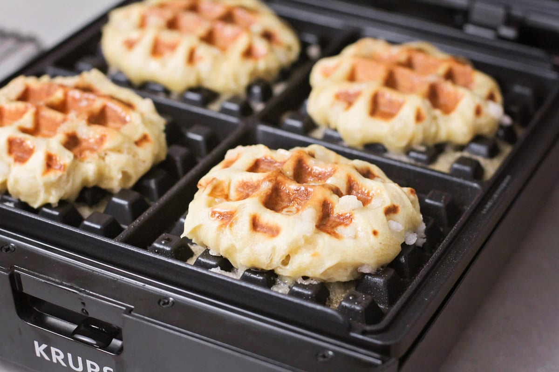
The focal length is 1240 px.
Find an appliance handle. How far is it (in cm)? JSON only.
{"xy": [67, 312], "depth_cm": 50.5}
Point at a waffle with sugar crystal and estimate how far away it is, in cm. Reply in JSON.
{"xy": [302, 213], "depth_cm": 48.6}
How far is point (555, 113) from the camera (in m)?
0.58
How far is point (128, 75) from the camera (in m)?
0.63
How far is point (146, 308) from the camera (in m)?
0.47
